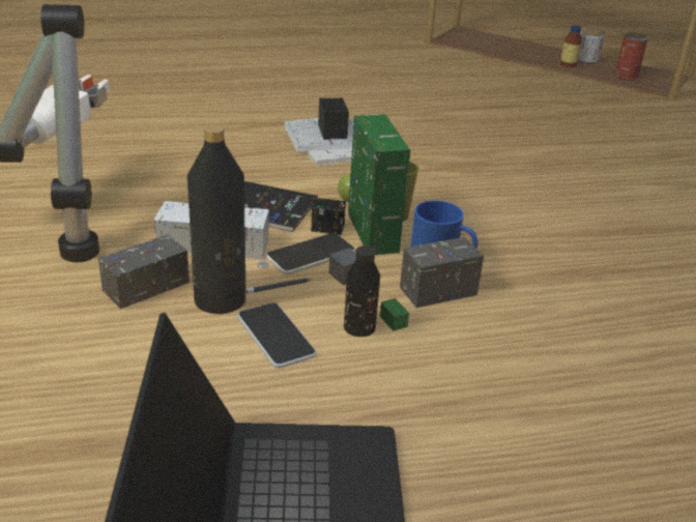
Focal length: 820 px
<question>Please report the distance between the lens and point 306,144.
[A] 25.1 ft
[B] 6.1 ft
[C] 12.4 ft</question>
<answer>[B] 6.1 ft</answer>
<question>Is the camera closer to the phone seen at 307,253 than to the box seen at 332,118?
[A] No
[B] Yes</question>
<answer>[B] Yes</answer>
<question>Need depth of the bottle seen at 361,294 from the camera.
[A] 10.9 ft
[B] 4.2 ft
[C] 2.6 ft
[D] 6.7 ft</question>
<answer>[B] 4.2 ft</answer>
<question>what's the real distance the bottle seen at 361,294 to the phone seen at 307,253
[A] 0.6 ft
[B] 1.3 ft
[C] 0.9 ft</question>
<answer>[C] 0.9 ft</answer>
<question>How far away does point 299,361 sit from the point where this was shot?
[A] 1.7 ft
[B] 6.4 ft
[C] 4.1 ft
[D] 2.6 ft</question>
<answer>[C] 4.1 ft</answer>
<question>Say which is more distant from the camera: point 236,388 or point 395,213.
[A] point 236,388
[B] point 395,213</question>
<answer>[B] point 395,213</answer>
